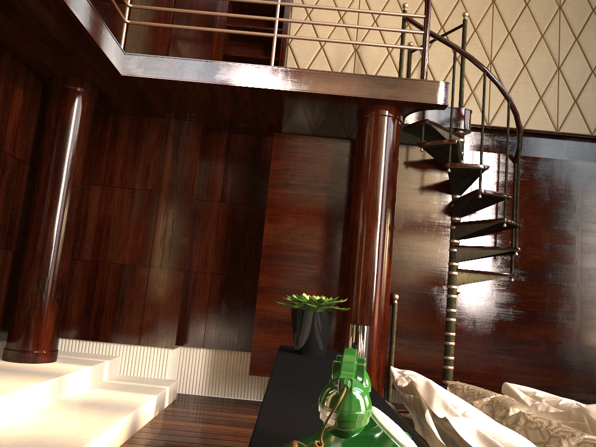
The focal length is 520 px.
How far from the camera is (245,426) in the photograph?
332 centimetres

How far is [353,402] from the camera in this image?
0.48 meters

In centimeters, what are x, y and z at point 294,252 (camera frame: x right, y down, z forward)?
(-3, 21, 377)

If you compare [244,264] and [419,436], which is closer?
[419,436]

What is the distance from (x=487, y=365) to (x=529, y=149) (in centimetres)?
202

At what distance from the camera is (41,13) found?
273 cm

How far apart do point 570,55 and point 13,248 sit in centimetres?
481

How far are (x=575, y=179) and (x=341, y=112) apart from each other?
1.83 meters

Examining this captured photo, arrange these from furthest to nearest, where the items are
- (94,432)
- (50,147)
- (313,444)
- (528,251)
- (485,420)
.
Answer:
(528,251) → (50,147) → (94,432) → (485,420) → (313,444)

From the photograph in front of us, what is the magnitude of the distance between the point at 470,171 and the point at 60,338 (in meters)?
3.30

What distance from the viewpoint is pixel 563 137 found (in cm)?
458

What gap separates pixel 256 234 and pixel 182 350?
113cm

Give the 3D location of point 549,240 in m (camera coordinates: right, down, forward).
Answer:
(1.85, 0.12, 3.80)

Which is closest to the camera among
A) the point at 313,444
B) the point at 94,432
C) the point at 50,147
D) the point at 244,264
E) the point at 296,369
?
the point at 313,444

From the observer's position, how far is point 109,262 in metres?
4.07

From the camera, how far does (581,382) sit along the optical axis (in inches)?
144

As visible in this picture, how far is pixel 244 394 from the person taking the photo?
13.7 feet

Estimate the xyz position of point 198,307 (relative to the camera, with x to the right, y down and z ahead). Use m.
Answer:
(-0.82, 0.69, 4.25)

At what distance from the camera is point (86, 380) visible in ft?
11.0

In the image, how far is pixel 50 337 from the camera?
3.39 meters

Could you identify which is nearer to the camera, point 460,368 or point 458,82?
point 460,368

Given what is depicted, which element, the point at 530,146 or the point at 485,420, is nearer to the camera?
the point at 485,420

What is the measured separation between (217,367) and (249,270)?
83cm
